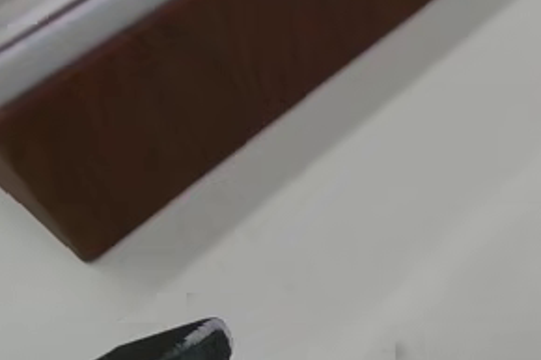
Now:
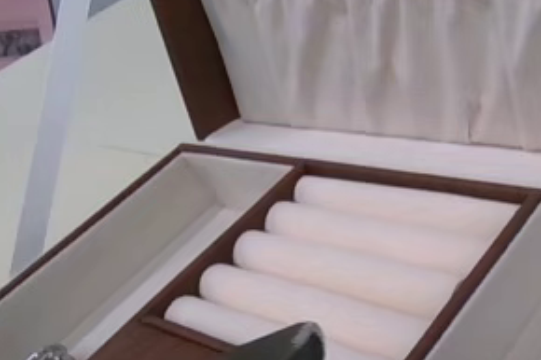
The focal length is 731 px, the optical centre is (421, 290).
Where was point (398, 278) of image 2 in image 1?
out of view
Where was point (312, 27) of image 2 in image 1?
out of view
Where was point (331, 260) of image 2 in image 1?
out of view
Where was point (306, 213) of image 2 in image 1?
out of view
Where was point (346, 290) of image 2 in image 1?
out of view
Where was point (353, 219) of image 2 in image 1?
out of view
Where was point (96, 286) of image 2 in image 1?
out of view
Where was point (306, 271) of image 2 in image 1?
out of view
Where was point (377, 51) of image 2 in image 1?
out of view
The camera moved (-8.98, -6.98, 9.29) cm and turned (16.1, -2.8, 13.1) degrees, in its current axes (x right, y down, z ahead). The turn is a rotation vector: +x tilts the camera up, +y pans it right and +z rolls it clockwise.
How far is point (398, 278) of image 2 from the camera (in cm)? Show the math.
Same point in image 1: out of view, so can't triangulate
Depth by eye: about 18.4 cm
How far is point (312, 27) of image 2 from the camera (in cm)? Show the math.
Same point in image 1: out of view, so can't triangulate
Depth by eye: about 24.8 cm
